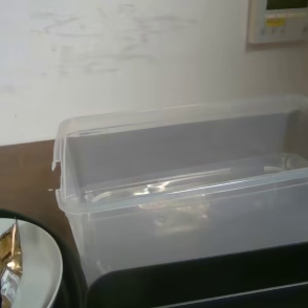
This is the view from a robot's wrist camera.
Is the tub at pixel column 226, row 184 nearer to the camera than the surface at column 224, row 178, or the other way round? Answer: the tub at pixel column 226, row 184
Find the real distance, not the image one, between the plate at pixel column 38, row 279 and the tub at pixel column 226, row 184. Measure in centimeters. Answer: 18.9 centimeters
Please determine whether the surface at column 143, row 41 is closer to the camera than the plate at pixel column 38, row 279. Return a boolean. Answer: false
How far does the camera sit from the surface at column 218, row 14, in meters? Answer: 0.573 meters
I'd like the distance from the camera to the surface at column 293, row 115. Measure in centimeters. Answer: 47.1 centimeters
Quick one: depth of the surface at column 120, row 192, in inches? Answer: 17.8 inches
